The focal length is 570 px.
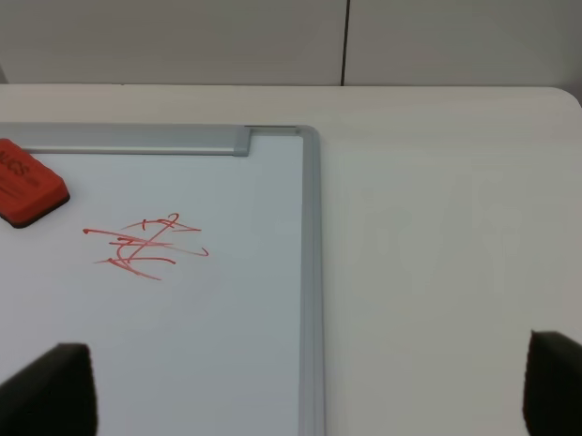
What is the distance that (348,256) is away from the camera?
0.449 m

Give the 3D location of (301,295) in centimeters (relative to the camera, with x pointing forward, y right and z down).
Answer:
(41.7, 0.8, 5.7)

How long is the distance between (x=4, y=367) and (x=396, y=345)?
10.26 inches

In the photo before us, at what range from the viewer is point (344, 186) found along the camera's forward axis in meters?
0.509

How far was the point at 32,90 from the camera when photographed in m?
0.607

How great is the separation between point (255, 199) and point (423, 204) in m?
0.144

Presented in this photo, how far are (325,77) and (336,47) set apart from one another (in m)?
0.037

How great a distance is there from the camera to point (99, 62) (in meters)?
0.601

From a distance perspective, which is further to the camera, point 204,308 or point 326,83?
point 326,83

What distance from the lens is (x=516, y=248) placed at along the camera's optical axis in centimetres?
45.4

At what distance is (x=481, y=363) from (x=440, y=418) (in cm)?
5.1

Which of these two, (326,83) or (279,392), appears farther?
(326,83)

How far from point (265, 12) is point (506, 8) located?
0.760ft

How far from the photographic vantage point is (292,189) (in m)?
0.499

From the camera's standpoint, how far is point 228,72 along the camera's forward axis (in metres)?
0.609

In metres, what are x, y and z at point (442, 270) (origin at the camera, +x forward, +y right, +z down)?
(0.438, 0.116, 0.040)

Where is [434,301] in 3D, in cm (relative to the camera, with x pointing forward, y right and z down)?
(41.6, 10.4, 6.1)

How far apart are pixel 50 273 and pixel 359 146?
29.3cm

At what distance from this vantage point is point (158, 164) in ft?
1.707

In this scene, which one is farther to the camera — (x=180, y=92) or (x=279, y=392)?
(x=180, y=92)

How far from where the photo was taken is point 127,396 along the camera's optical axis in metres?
0.362
